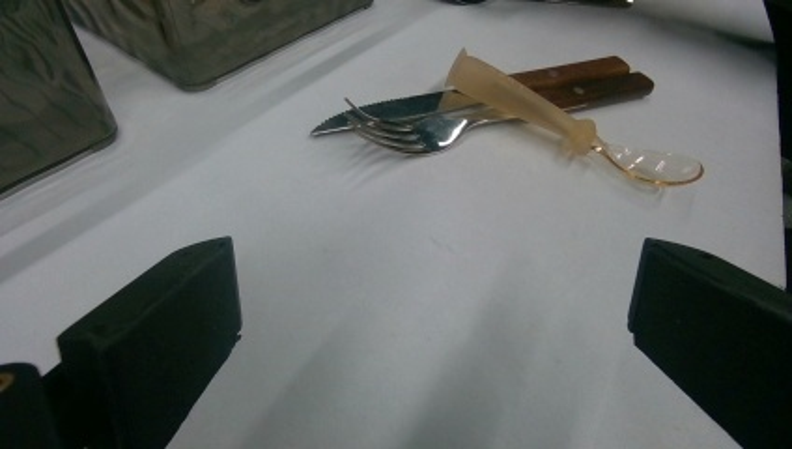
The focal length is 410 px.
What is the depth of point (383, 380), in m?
0.12
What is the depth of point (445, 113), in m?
0.20
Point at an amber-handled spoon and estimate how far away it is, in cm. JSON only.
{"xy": [664, 169], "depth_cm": 20.5}
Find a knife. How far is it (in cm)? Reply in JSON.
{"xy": [593, 83], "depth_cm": 23.5}
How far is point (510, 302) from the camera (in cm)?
14.7
